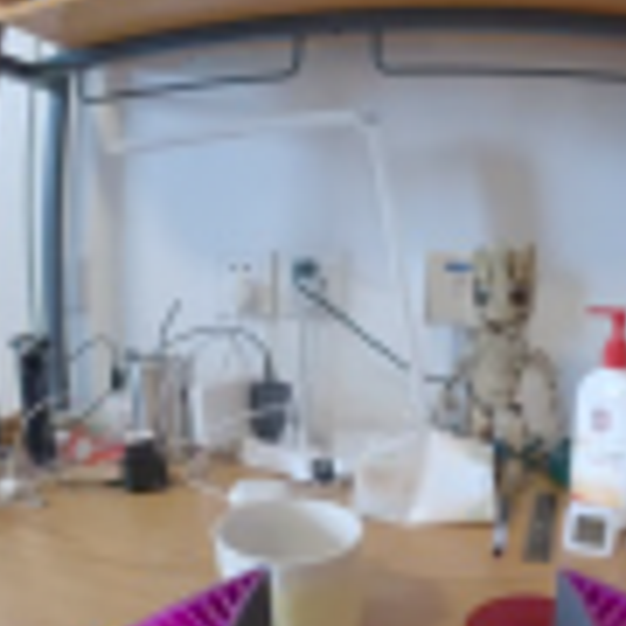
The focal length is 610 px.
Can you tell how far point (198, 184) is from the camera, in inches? 30.8 in
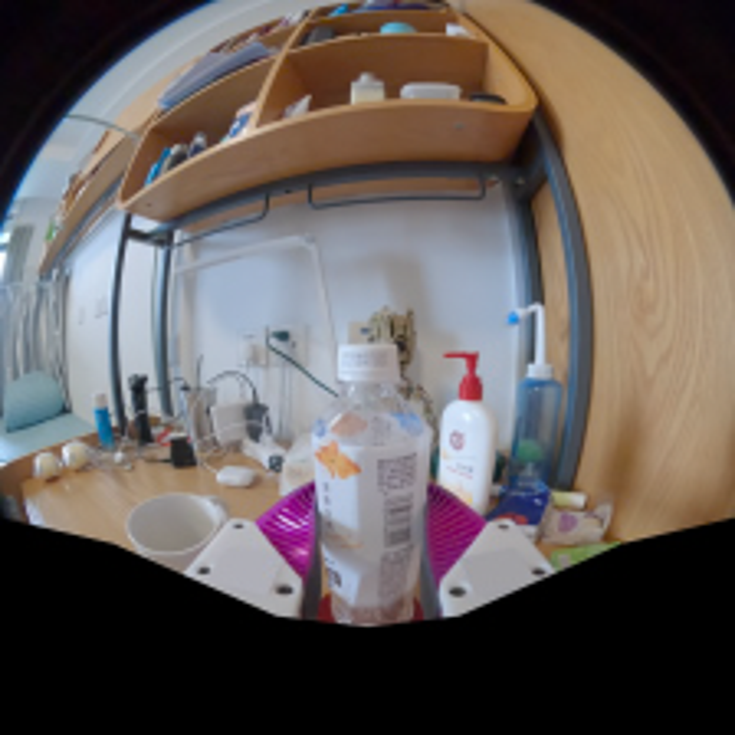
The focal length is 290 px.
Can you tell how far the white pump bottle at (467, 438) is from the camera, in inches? 11.2 in
